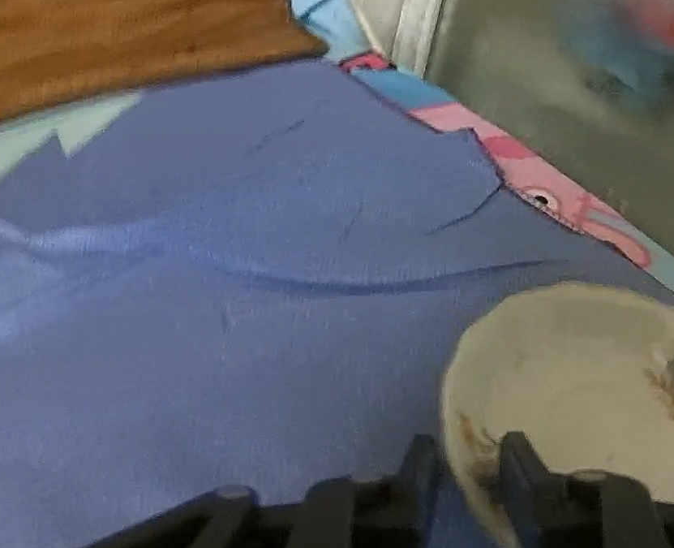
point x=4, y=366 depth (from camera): 17.4 cm.
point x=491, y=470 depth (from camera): 14.8 cm.
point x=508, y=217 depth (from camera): 26.9 cm.
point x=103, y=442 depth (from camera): 16.1 cm.
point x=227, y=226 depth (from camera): 23.9 cm.
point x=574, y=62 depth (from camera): 43.4 cm.
